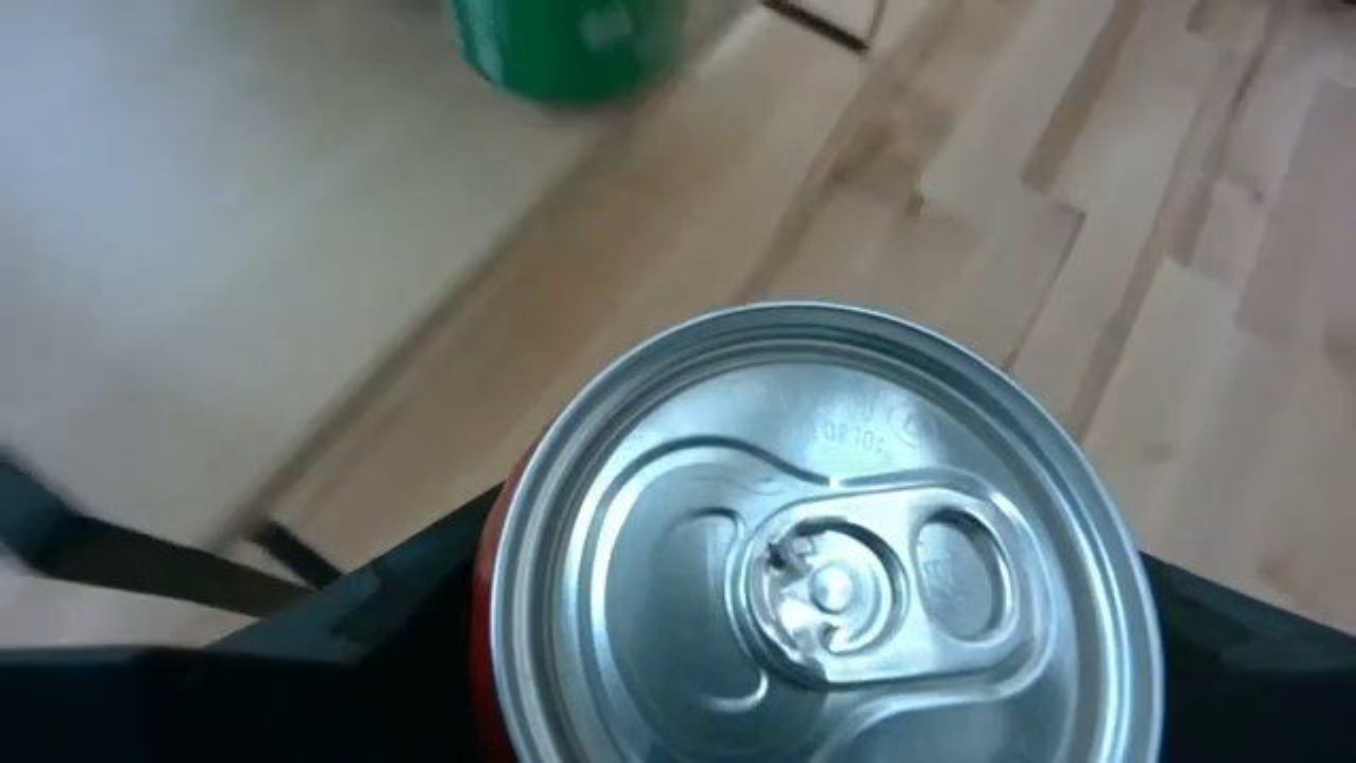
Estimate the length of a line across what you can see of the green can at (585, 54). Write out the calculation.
Physical size ≈ 5.5 cm
Endpoints: (462, 54), (672, 54)
Size in pixels = 672 − 462 = 210 px
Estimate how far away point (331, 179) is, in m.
0.175
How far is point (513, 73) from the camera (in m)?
0.174
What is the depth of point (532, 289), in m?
0.334
